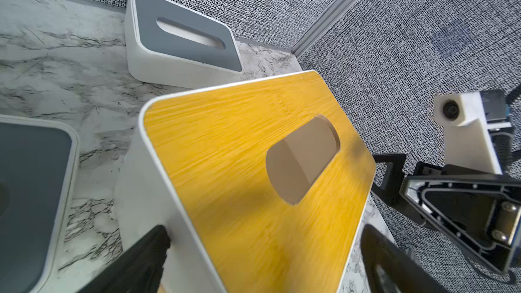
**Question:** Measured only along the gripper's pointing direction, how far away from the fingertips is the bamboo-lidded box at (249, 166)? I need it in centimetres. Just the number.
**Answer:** 2.3

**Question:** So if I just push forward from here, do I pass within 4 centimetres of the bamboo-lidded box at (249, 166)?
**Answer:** yes

